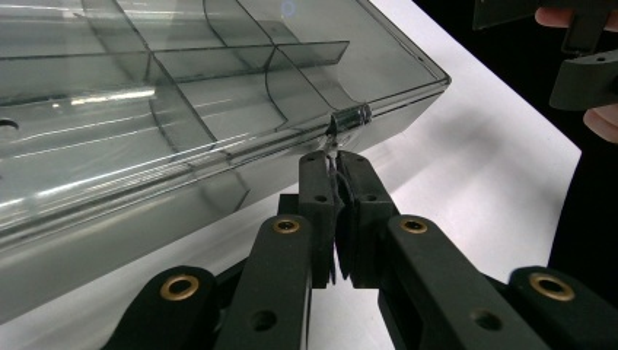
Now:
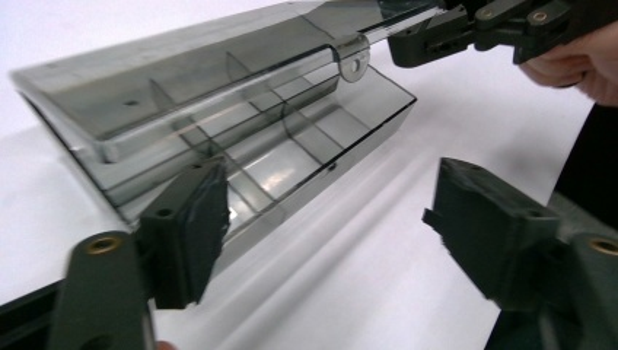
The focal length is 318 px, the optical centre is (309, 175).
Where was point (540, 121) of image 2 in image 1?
[537, 165]
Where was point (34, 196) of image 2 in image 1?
out of view
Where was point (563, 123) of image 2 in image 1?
[556, 173]
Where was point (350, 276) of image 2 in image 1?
[327, 311]
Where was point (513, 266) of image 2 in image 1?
on the gripper
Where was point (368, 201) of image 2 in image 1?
hidden
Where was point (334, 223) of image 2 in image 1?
hidden
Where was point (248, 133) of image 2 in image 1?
[215, 75]
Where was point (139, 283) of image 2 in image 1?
on the gripper
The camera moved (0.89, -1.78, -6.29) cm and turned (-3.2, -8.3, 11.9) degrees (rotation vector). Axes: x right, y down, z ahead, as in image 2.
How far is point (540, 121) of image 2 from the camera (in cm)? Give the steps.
Same point in image 1: (537, 165)
Lens distortion: small
Corrected for the turn = (537, 165) rotated by (3.2, 8.3, -11.9) degrees = (607, 86)
Shift in x = 607 - 540 = 67 px
Pixels from centre = 607 - 309 = 298 px
Depth = (focal length × move right - pixels from centre × move ahead) / shift = (318 × 0.89 - 298 × (-6.29)) / 67 = (283.02 - (-1874.42)) / 67 = 2157.44 / 67 = 32.2 cm
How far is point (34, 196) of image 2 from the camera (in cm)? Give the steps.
Same point in image 1: out of view, so can't triangulate
Depth by eye ≈ 16.1 cm
